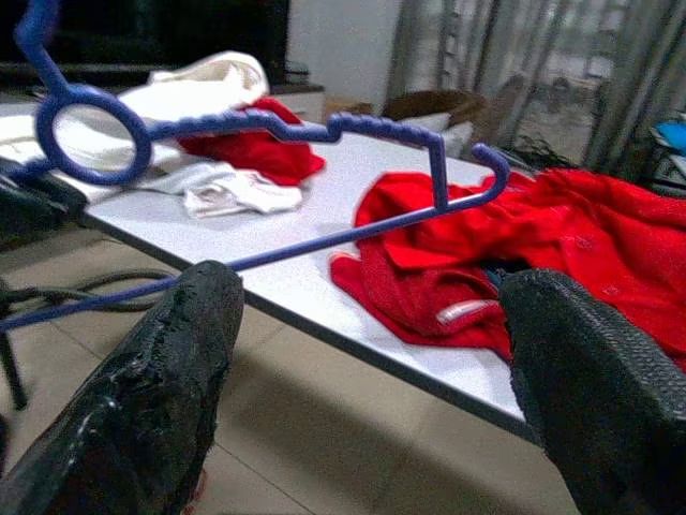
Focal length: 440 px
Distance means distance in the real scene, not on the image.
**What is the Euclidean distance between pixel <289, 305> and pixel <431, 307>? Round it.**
Roughly 4in in a straight line.

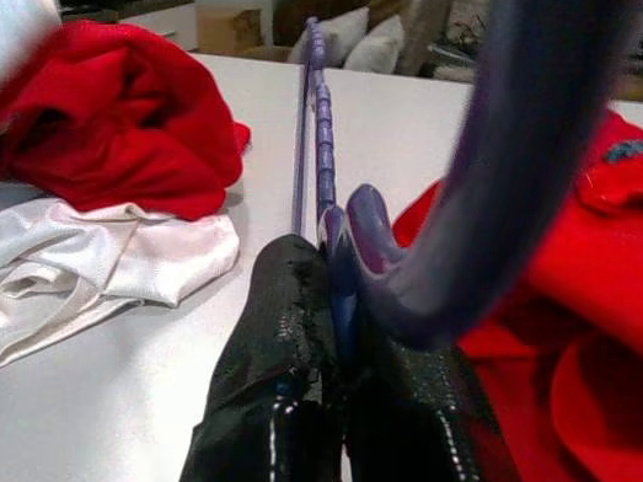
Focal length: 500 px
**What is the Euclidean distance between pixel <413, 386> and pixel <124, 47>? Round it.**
Roughly 10in in a straight line.

